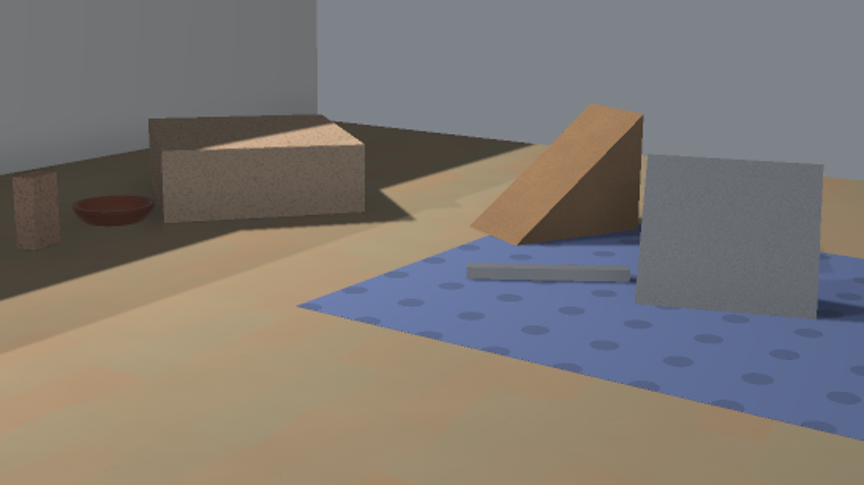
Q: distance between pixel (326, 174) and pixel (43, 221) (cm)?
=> 23.6
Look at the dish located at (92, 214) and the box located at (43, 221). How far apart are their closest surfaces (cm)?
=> 4.9
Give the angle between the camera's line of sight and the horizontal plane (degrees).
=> 15
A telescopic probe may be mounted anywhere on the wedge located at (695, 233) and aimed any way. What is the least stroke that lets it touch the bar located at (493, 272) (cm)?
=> 0.9
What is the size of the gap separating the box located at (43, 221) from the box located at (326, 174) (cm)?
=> 9.1
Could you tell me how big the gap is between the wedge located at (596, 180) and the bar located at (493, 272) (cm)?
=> 8.4
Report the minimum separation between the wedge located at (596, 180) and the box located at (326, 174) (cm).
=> 10.3
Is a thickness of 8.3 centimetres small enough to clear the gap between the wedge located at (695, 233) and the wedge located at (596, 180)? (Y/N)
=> Y
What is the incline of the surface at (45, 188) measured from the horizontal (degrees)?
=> 90
